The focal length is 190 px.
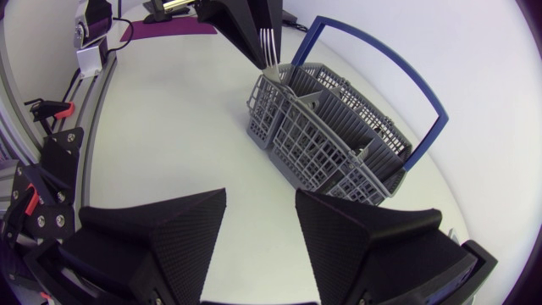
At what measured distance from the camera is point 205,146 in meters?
0.285

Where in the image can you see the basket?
(334,130)

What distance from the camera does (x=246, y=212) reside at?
0.236m

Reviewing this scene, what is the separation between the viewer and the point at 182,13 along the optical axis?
2.265ft

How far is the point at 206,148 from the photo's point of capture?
28.2cm

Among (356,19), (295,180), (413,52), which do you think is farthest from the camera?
(356,19)

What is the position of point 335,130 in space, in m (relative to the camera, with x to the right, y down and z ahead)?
(0.107, -0.019, 0.271)

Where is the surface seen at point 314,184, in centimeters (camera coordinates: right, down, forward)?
(6.6, 5.3, 23.8)

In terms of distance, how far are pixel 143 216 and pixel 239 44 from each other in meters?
0.154

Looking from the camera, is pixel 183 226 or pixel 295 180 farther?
pixel 295 180

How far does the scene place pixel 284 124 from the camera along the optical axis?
0.254 metres

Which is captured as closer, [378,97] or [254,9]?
[254,9]

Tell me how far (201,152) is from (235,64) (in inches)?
11.52

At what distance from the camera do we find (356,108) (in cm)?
28.9

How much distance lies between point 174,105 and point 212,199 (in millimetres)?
277

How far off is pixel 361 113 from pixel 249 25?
0.246 m

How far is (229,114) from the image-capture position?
34.2cm

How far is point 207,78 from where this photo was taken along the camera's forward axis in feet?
1.311
